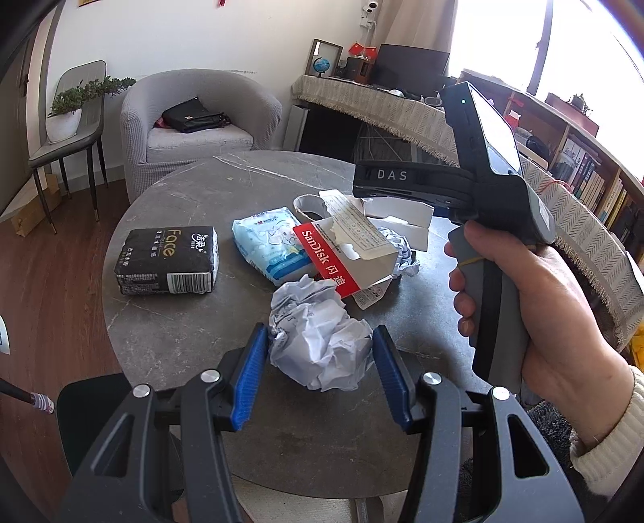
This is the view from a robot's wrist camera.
Less than 20 cm from the camera: is that where the white boxes at pixel 403,221 is? (yes/no) no
Are the camera and pixel 273,207 separated by more than 10 cm? (yes/no) yes
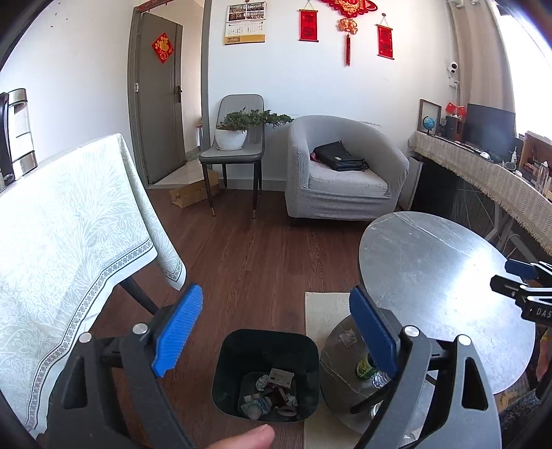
Less than 100 cm from the camera: is that where the trash at pixel 272,393 is? (yes/no) yes
Are the camera and the bin at pixel 264,369 separated by more than 100 cm? (yes/no) no
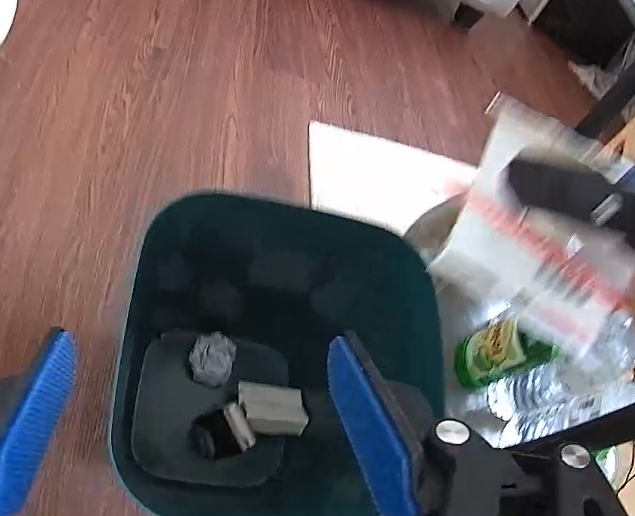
Less than 200 cm from the camera: is that where pixel 290,10 is? (yes/no) yes
Are the camera and the rounded green bin at pixel 279,299 separated by more than 60 cm? (yes/no) no
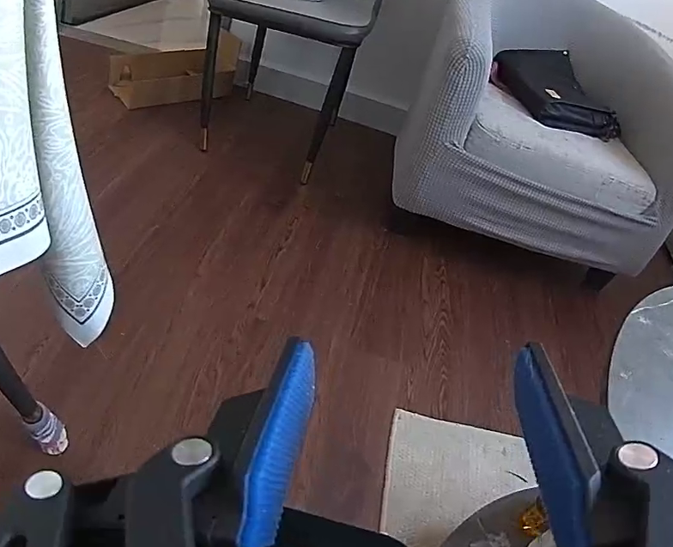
Less than 60 cm from the camera: is that where the black bag at pixel 560,93 is? (yes/no) no
Are the camera and pixel 487,286 separated by more than 200 cm? (yes/no) no
